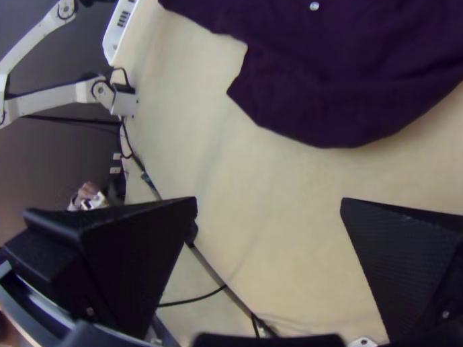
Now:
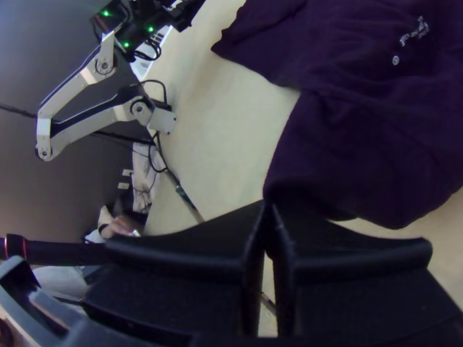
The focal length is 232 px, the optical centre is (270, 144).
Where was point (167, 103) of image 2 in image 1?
[130, 86]
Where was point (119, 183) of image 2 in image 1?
[111, 168]
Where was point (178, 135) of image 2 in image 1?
[141, 118]
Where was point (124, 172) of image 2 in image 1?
[115, 156]
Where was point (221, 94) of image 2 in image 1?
[175, 70]
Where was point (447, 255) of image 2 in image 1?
hidden
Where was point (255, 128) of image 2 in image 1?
[205, 105]
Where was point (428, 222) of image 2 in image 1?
hidden
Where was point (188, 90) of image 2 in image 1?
[148, 70]
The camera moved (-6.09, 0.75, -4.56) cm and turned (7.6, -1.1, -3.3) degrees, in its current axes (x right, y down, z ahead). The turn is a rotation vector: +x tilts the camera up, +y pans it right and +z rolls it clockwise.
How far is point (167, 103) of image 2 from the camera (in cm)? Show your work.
Match in image 1: (130, 86)
Lens distortion: too large to triangulate
Depth by eye ≈ 56.2 cm
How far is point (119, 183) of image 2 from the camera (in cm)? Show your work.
Match in image 1: (111, 168)
Lens distortion: too large to triangulate
Depth by eye ≈ 190.3 cm
